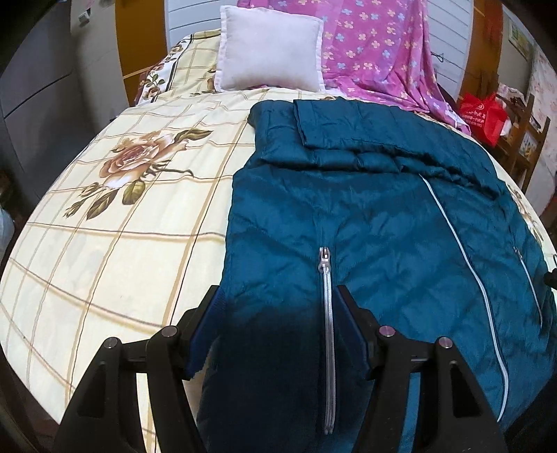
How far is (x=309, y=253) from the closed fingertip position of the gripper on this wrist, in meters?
0.058

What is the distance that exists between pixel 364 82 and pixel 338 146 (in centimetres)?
85.7

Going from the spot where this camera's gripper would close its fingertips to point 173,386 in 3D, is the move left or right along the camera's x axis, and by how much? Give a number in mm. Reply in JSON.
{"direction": "left", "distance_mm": 32}

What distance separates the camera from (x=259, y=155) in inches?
9.65

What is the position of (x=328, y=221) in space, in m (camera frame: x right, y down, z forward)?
(0.047, -0.012, 0.197)

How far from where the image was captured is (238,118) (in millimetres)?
407

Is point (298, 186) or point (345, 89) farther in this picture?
point (345, 89)

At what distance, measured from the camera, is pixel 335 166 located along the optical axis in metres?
0.246

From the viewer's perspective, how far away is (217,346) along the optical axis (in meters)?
0.129

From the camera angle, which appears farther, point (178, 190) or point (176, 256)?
point (178, 190)

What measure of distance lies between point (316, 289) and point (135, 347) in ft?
0.428

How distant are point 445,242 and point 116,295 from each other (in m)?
0.350

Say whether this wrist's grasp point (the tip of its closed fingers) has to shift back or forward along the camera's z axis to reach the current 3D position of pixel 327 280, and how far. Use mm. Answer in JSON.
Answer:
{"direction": "forward", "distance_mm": 35}

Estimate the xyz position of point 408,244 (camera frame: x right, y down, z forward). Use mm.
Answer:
(126, 10, 181)

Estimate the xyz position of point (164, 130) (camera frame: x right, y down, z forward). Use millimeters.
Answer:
(-252, -228, 387)

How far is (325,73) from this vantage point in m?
0.748

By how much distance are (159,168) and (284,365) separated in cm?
31.7

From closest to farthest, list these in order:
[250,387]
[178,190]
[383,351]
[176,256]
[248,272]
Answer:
[383,351], [250,387], [248,272], [176,256], [178,190]

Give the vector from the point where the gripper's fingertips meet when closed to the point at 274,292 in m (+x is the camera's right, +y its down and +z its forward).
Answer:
(-0.003, 0.009, 0.027)

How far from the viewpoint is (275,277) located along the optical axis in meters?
0.164

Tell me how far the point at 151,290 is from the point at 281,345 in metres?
0.127

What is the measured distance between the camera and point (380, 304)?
14.8 cm

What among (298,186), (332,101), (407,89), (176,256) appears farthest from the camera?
(407,89)

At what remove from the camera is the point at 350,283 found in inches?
6.40

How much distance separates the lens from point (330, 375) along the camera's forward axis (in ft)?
0.382

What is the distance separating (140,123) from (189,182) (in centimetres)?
35.1
